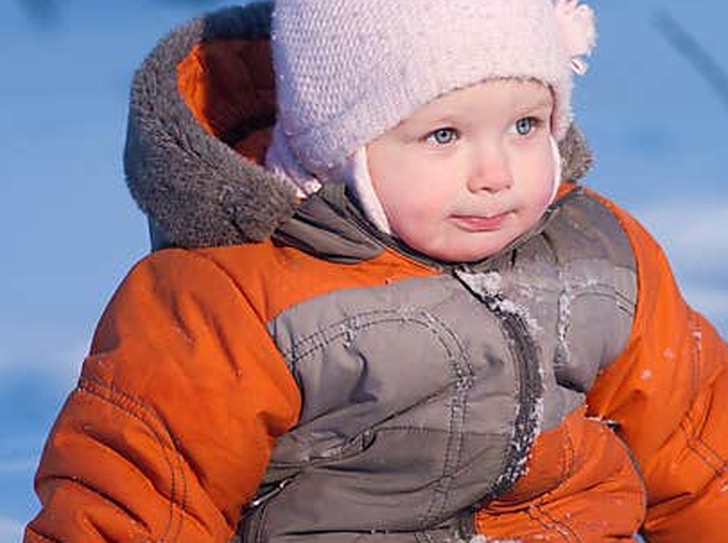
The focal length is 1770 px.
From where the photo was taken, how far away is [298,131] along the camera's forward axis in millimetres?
2016

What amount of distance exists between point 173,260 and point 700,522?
75 cm

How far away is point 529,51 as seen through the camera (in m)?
1.95

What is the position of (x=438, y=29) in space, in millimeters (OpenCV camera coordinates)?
(80, -259, 1908)

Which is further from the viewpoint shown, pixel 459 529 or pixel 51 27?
pixel 51 27

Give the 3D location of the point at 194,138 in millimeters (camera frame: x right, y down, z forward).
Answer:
(-187, -147, 1989)

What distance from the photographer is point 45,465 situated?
1969mm

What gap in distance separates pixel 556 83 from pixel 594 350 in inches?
12.7

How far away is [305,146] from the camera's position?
6.57 ft

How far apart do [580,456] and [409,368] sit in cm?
27

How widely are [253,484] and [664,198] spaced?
141 inches

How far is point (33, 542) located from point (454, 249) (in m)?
0.55

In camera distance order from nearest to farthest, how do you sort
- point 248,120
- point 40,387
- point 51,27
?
point 248,120 → point 40,387 → point 51,27

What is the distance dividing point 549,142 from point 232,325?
1.38 ft

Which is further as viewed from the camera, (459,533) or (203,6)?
(203,6)

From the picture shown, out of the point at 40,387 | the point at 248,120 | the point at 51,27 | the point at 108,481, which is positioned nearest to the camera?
the point at 108,481

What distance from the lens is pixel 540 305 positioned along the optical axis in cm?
204

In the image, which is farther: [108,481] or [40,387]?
[40,387]

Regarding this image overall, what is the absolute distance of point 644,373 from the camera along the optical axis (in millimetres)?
2144

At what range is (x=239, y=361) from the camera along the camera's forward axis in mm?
1913

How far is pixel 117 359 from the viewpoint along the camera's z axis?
1.95 metres

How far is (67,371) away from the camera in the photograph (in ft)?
11.5

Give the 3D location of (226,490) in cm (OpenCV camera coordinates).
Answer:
(-15, 24, 194)
